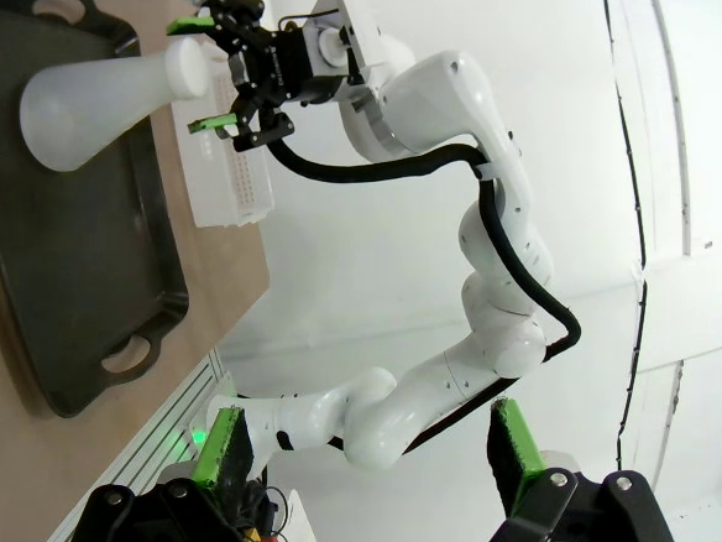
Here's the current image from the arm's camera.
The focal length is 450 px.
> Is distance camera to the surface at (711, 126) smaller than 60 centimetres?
no
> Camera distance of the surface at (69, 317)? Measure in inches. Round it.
about 14 inches
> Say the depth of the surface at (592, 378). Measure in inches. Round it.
about 62 inches
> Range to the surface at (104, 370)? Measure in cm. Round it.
about 38 centimetres
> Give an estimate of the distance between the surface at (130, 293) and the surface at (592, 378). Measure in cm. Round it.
about 168 centimetres
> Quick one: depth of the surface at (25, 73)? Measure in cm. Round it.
about 31 centimetres
